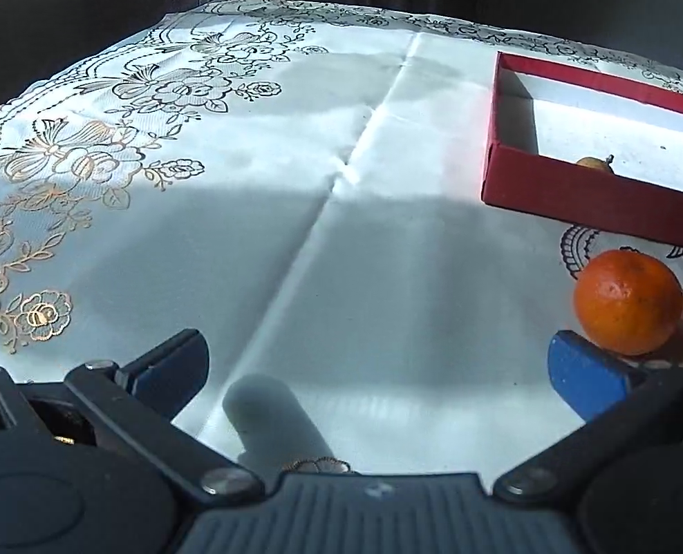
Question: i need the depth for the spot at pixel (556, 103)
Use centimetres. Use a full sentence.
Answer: From where the picture was taken, the spot at pixel (556, 103) is about 36.9 centimetres away.

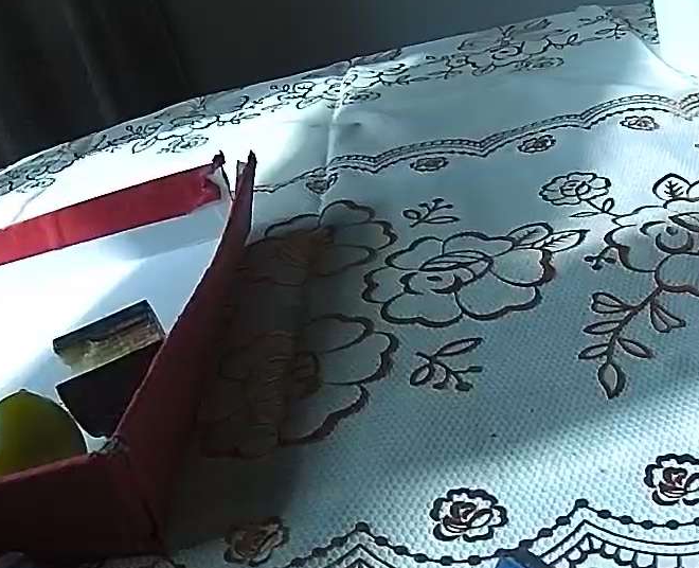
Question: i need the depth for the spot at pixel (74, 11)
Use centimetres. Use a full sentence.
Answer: From where the picture was taken, the spot at pixel (74, 11) is about 117.7 centimetres away.

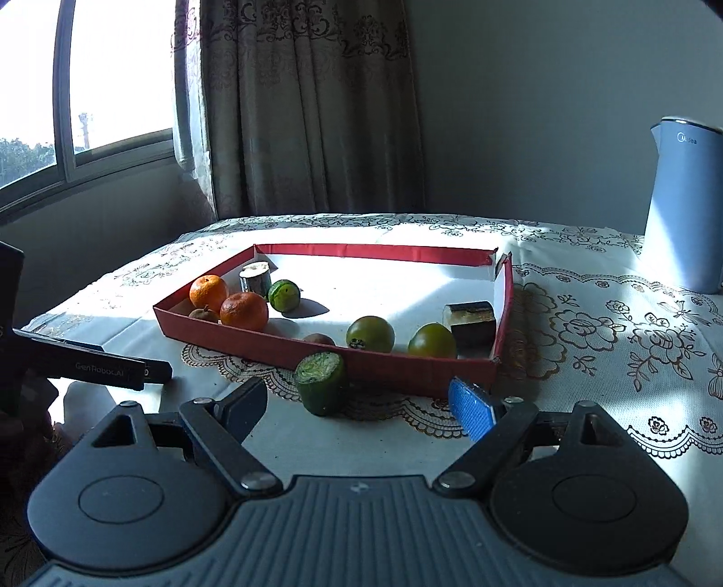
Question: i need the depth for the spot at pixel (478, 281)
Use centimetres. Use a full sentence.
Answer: From where the picture was taken, the spot at pixel (478, 281) is about 34.4 centimetres away.

